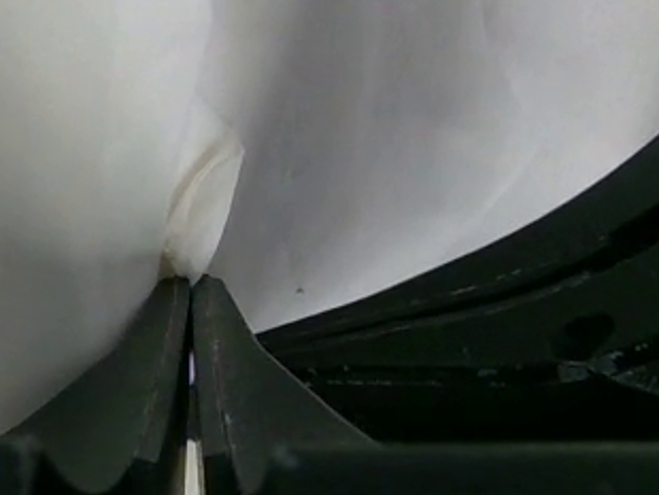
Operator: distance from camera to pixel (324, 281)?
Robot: roughly 184 millimetres
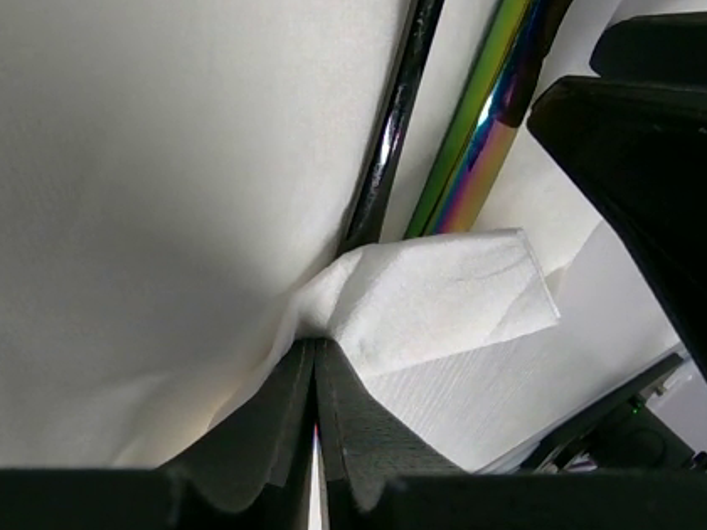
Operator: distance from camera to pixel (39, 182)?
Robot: roughly 82 millimetres
